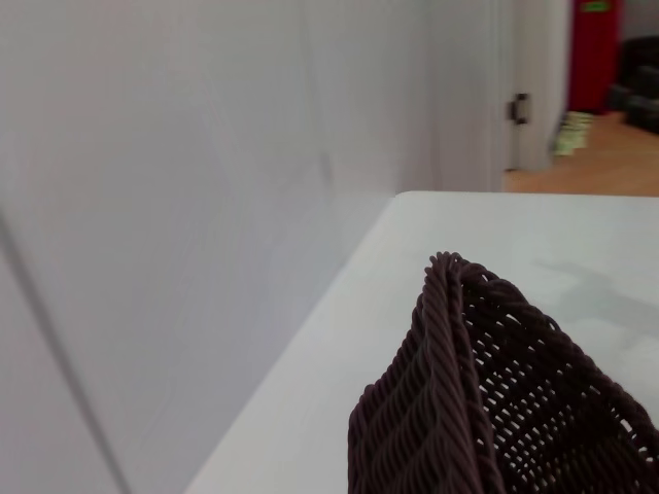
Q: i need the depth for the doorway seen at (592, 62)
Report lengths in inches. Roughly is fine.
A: 102 in.
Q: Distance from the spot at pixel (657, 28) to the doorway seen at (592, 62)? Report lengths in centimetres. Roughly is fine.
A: 31 cm.
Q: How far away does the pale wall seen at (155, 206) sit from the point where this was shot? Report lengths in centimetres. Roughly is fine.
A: 48 cm.
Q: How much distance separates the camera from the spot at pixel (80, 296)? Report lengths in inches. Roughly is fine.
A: 17 in.
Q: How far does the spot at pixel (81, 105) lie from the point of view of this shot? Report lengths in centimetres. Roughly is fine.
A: 41 cm.
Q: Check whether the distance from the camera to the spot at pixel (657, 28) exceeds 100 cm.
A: Yep.
